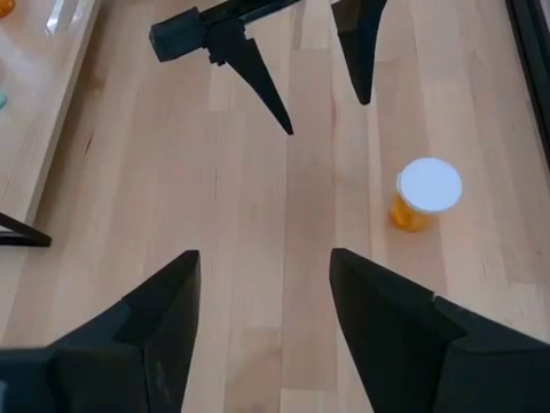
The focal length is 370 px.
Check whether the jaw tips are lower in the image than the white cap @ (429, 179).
Yes
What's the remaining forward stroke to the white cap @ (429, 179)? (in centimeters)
18.4 centimeters
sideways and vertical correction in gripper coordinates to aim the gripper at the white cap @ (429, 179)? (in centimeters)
Right by 14.1 centimeters, down by 2.8 centimeters
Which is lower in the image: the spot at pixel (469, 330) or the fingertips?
The spot at pixel (469, 330)
